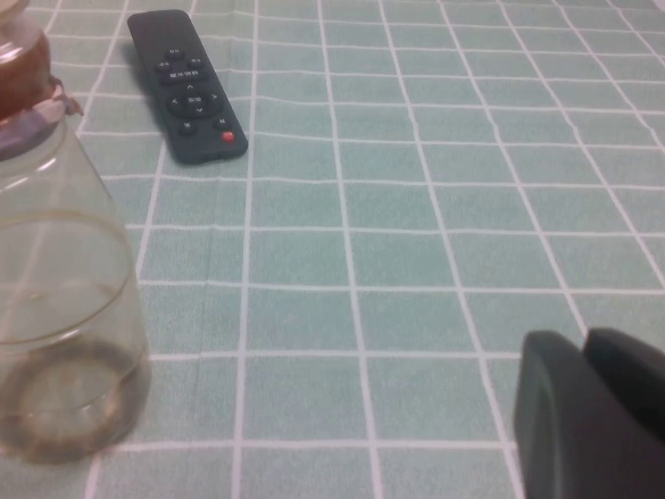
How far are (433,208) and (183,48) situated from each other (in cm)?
20.1

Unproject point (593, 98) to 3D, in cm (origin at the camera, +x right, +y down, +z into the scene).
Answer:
(17.7, -10.2, 47.5)

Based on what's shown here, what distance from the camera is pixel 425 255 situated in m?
0.345

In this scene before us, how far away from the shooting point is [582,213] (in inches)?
14.94

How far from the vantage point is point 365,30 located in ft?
1.739

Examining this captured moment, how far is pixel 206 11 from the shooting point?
53.5cm

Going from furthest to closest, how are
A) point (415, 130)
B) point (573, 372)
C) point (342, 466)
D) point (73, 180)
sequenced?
point (415, 130), point (342, 466), point (73, 180), point (573, 372)

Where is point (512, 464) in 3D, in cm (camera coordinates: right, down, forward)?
(6.7, 8.0, 25.9)

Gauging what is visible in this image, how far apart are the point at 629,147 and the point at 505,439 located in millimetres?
244

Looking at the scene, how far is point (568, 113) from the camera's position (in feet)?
1.504

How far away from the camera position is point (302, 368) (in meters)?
0.285

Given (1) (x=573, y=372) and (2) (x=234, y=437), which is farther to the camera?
(2) (x=234, y=437)

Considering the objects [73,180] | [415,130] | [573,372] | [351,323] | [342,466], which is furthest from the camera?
[415,130]

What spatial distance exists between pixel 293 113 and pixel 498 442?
249 mm

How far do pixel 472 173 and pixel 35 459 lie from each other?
0.270 metres

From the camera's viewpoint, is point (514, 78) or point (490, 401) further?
point (514, 78)

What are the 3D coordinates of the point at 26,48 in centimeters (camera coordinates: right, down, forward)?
(-7.4, -4.9, 16.7)

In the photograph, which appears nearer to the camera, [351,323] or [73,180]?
[73,180]

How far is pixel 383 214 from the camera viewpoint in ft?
1.200

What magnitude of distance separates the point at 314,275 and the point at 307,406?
0.245 feet

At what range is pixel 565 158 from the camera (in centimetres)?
41.8

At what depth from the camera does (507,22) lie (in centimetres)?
55.9
